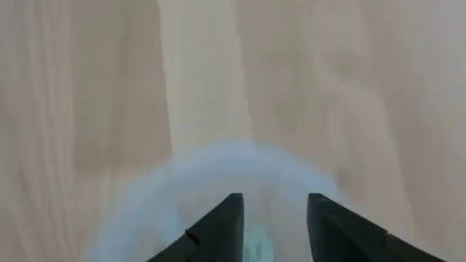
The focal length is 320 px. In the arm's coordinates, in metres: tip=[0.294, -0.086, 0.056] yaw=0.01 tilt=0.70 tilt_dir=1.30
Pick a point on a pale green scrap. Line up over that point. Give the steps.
Pale green scrap: pixel (258, 259)
Going straight down, the gripper lands at: (233, 222)
Gap right in the image ≈ 0.014 m
Gap up in the image ≈ -0.019 m
Image right, in the arm's axes = (cos(yaw), sin(yaw)) = (cos(0.01), sin(0.01)) = (1.000, 0.010)
Image up, in the arm's axes = (-sin(yaw), cos(yaw)) = (-0.010, 1.000)
Move = gap right * image right + gap up * image up = 0.014 * (1.000, 0.010) + (-0.019) * (-0.010, 1.000) = (0.014, -0.019) m
New position = tip + move = (0.294, -0.086) + (0.014, -0.019) = (0.308, -0.105) m
Length of the move = sqrt(0.014^2 + (-0.019)^2) = 0.024 m
Lined up before the move (within 0.02 m)? 0.024 >= 0.02, so no
